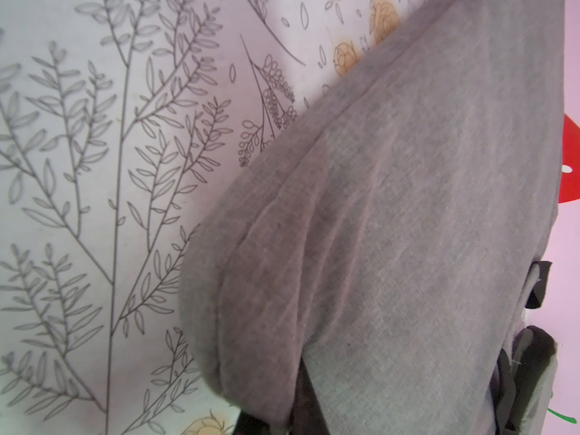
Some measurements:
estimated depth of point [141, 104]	7.7 cm
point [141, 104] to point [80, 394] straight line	8.7 cm
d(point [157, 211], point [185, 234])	1.2 cm
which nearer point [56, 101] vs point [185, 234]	point [56, 101]
